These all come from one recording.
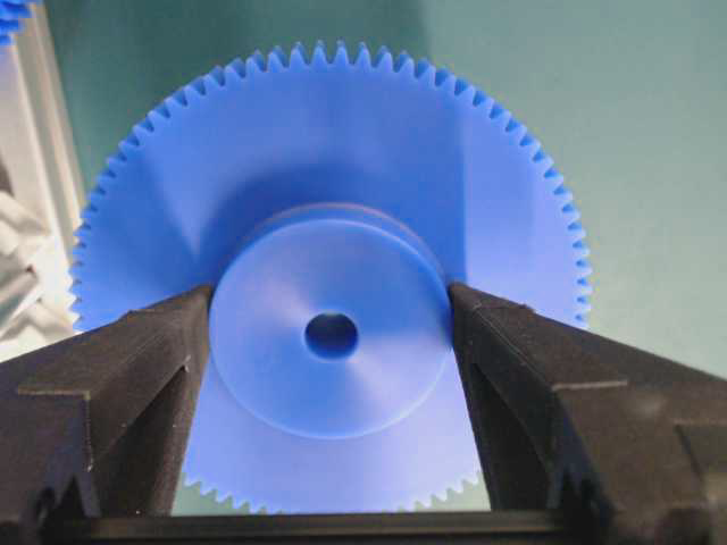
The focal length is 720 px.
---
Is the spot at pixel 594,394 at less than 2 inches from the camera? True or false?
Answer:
False.
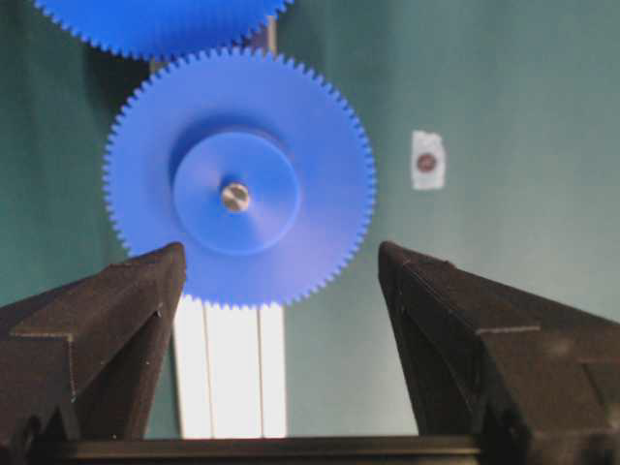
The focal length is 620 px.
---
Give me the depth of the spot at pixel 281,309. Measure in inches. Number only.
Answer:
14.6
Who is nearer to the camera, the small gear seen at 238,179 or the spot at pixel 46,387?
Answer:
spot at pixel 46,387
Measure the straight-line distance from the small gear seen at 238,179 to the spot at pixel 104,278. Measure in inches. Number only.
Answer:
5.9
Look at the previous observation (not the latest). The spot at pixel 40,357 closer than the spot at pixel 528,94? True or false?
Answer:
True.
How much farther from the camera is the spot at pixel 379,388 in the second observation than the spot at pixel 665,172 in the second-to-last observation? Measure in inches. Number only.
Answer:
5.2
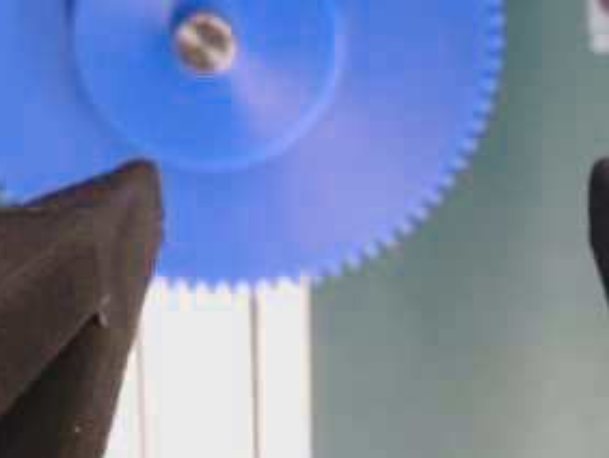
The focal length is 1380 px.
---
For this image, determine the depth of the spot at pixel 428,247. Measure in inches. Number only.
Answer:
15.3
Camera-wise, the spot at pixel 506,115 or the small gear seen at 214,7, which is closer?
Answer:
small gear seen at 214,7
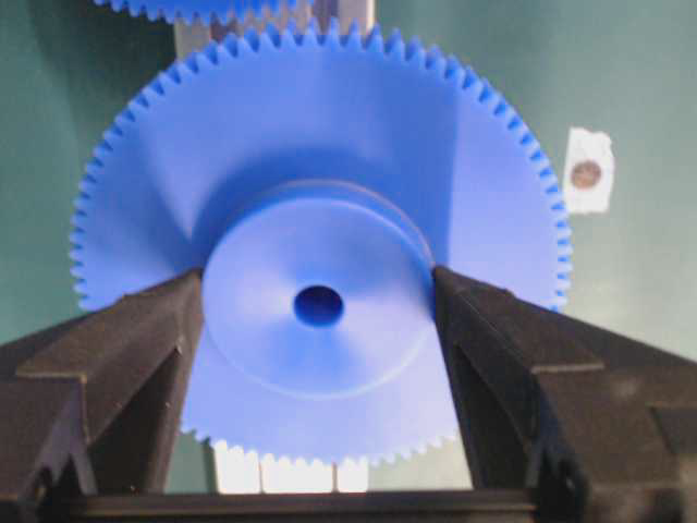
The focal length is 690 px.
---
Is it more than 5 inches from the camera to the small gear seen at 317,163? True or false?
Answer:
True.
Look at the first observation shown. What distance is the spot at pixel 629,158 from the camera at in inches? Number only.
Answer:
10.4
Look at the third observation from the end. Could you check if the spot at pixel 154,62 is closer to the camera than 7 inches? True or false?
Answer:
False.
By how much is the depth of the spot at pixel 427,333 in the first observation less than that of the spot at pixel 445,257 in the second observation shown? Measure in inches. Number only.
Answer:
8.6
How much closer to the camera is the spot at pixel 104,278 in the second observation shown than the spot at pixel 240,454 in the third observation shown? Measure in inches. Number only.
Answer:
10.6
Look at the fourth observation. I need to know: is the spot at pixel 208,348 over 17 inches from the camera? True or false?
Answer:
False.
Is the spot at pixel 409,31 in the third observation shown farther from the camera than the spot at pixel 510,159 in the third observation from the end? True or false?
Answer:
False.
